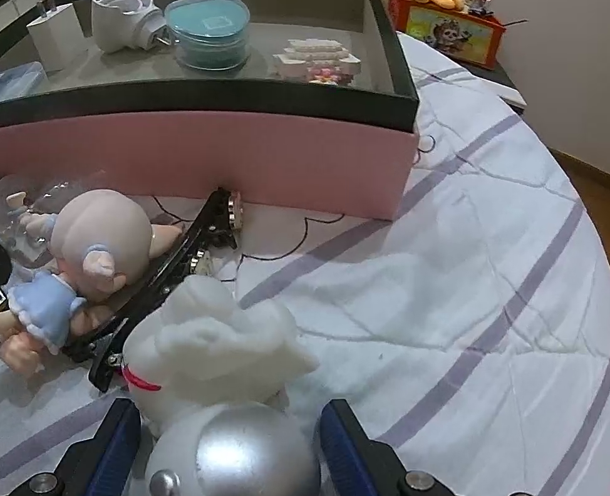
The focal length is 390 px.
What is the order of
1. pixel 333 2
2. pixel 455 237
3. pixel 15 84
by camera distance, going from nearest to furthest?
pixel 455 237 → pixel 15 84 → pixel 333 2

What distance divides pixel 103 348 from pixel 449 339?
12.2cm

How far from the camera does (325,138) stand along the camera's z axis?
136 millimetres

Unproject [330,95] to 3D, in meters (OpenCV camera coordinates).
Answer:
(0.010, -0.052, 0.124)

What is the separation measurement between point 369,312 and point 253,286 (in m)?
0.043

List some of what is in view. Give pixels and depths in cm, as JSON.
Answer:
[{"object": "silver dome", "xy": [237, 445], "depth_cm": 7.7}]

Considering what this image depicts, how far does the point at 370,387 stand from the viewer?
4.70 inches

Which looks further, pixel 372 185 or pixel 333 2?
pixel 333 2

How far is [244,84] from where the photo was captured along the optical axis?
12.3 centimetres

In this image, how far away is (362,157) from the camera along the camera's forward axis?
0.461ft

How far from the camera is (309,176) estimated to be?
0.150 metres

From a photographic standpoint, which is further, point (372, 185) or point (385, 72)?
point (385, 72)

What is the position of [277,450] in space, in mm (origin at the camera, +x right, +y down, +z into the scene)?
(-5, 46, 80)

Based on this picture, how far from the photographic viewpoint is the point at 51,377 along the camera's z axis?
0.111 metres

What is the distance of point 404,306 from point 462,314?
2.4cm

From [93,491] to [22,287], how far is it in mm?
83

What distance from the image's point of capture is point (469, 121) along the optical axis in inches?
8.65

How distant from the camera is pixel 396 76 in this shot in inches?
5.95
